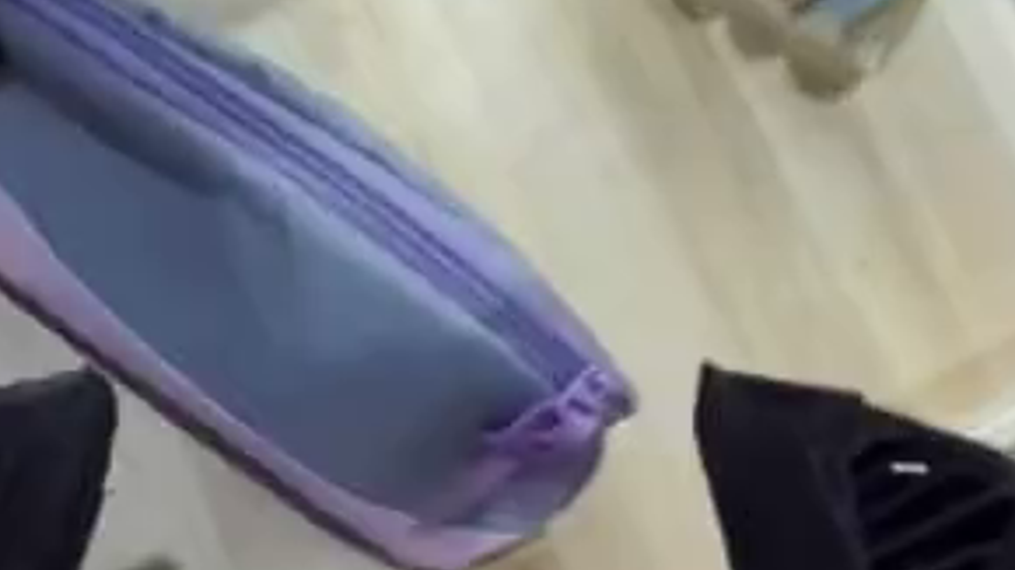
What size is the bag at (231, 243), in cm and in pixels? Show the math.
Real size ≈ 18.2 cm
Edges: (2, 75), (574, 496)
Apparent size = √((574 - 2)² + (496 - 75)²) = 710 px
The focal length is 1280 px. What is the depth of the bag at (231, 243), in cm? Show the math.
Distance from the camera = focal length · real size / apparent size = 1280 · 18.2 / 710 = 32.8 cm
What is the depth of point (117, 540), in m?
0.361
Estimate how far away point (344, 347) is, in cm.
30.5
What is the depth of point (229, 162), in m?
0.296
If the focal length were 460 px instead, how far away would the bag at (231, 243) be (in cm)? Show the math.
Distance from the camera = focal length · real size / apparent size = 460 · 18.2 / 710 = 11.8 cm
